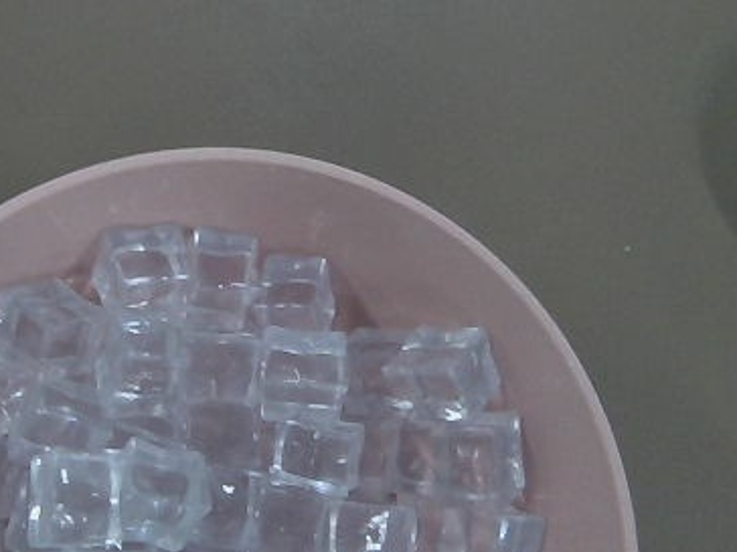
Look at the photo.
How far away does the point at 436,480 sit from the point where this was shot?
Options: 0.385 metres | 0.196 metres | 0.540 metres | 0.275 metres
0.275 metres
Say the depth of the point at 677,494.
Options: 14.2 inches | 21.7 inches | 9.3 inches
14.2 inches
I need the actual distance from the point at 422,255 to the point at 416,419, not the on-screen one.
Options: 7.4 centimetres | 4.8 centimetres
4.8 centimetres
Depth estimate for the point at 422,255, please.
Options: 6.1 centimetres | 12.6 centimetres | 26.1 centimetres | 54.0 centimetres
26.1 centimetres
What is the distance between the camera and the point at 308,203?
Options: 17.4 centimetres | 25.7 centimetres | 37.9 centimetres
25.7 centimetres
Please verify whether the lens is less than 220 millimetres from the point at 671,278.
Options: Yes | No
No
